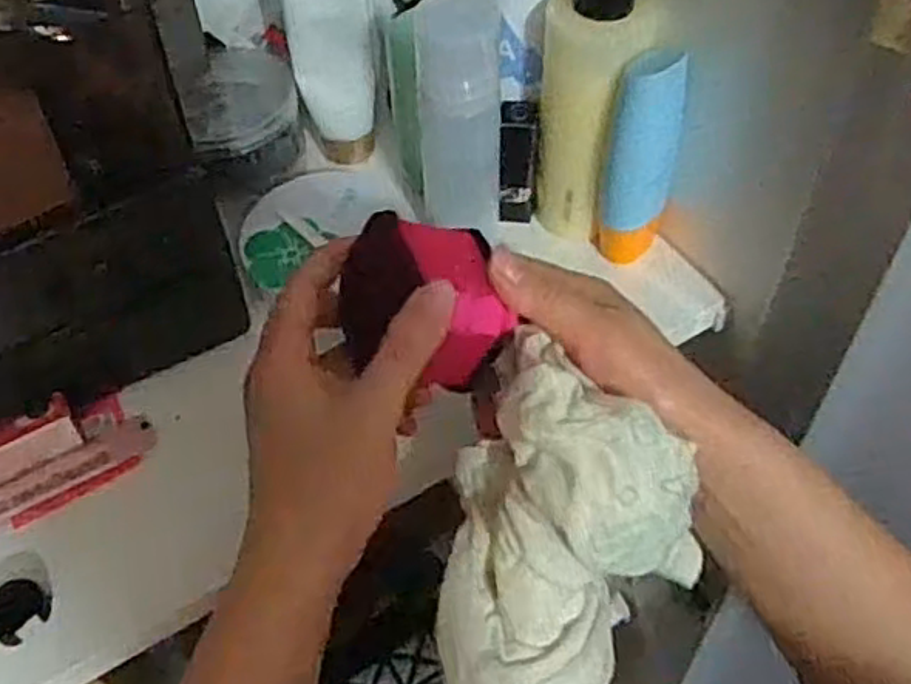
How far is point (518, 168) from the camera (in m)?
0.48
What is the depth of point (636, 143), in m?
0.43
